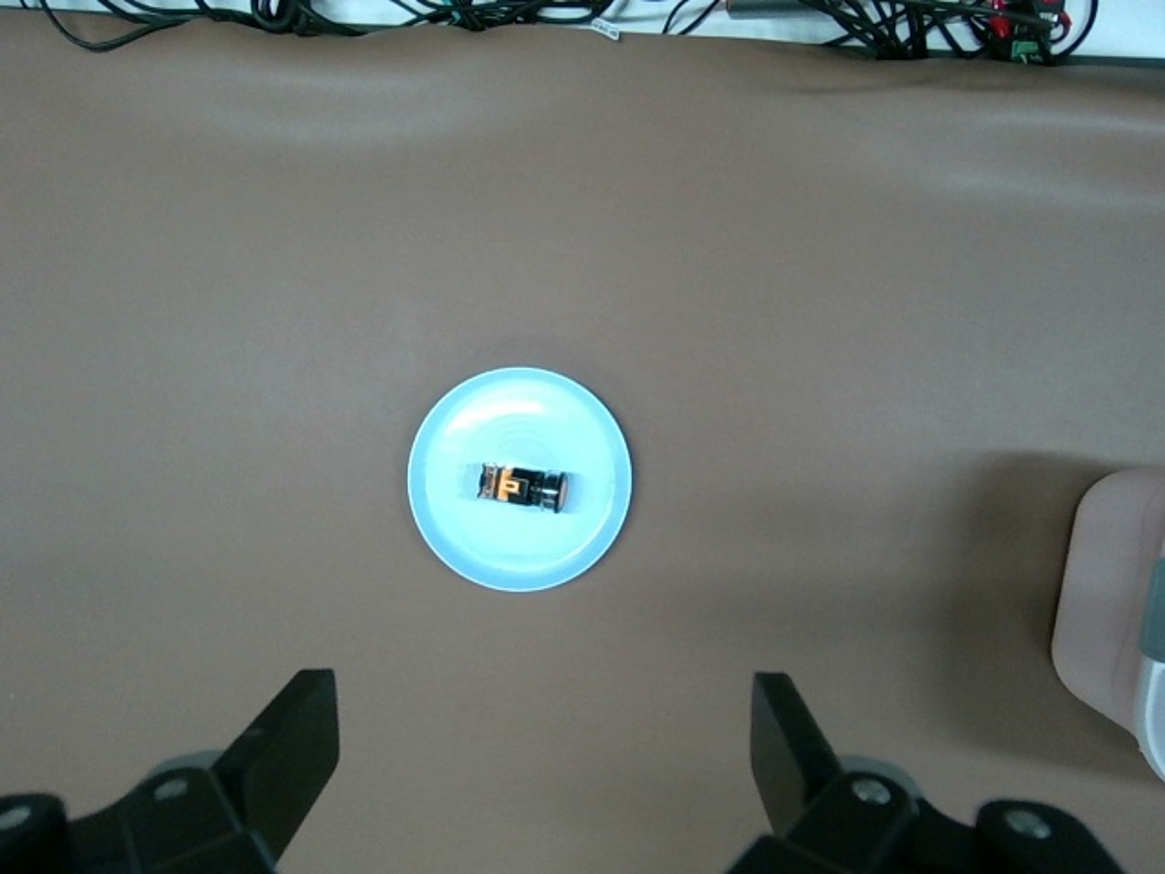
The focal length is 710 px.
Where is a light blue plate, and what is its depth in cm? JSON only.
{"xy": [516, 417], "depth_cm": 59.9}
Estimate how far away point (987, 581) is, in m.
0.591
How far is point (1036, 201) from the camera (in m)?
0.590
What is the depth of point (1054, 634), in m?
0.575
